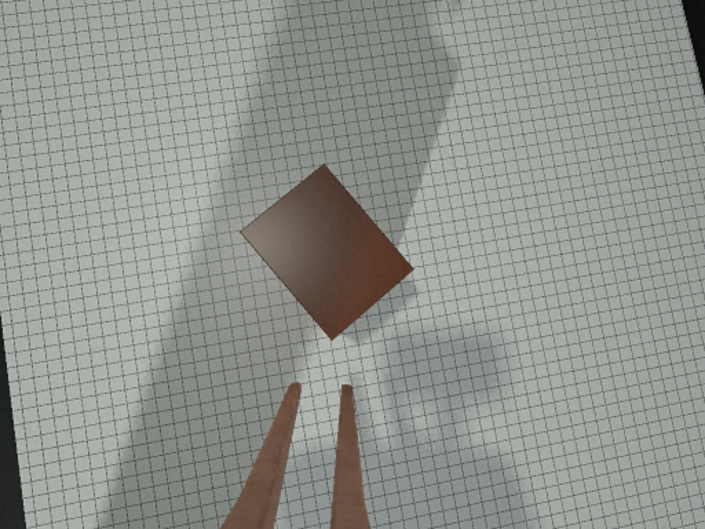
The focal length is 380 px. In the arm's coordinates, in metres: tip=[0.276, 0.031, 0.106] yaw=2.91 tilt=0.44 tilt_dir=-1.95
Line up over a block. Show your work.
Block: pixel (327, 251)
Where the gripper would land: (324, 342)
Offset right in the picture ≈ 0.000 m
Offset up in the picture ≈ 0.051 m
Picture right, in the arm's axes = (cos(yaw), sin(yaw)) = (cos(2.91), sin(2.91)) = (-0.973, 0.230)
Picture up, in the arm's axes = (-sin(yaw), cos(yaw)) = (-0.230, -0.973)
Move = offset right × picture right + offset up × picture up = 0.000 × (-0.973, 0.230) + 0.051 × (-0.230, -0.973) = (-0.012, -0.050) m
Goal = tip + move = (0.276, 0.031) + (-0.012, -0.050) = (0.264, -0.019) m
Distance to move = √((-0.012)² + (-0.050)²) = 0.051 m
Already lined up (within 0.02 m)? 0.051 ≥ 0.02, so no
